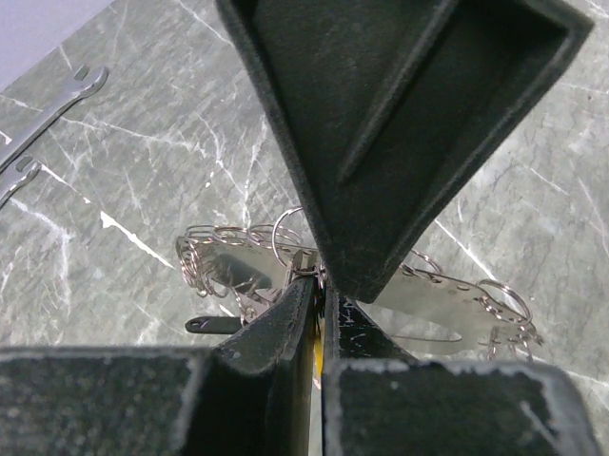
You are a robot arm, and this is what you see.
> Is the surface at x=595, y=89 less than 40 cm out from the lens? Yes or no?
Yes.
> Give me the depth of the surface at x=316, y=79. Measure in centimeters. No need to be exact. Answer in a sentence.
Measured from the camera, the surface at x=316, y=79 is 8 cm away.
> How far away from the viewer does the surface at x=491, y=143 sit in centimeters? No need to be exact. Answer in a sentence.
In camera coordinates, the surface at x=491, y=143 has a depth of 8 cm.
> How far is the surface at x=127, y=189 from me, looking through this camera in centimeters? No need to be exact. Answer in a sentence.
The surface at x=127, y=189 is at a depth of 37 cm.
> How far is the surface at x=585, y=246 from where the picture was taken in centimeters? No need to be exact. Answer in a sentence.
The surface at x=585, y=246 sits 24 cm from the camera.
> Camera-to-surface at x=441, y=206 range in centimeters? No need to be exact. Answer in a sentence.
From the lens, the surface at x=441, y=206 is about 9 cm away.
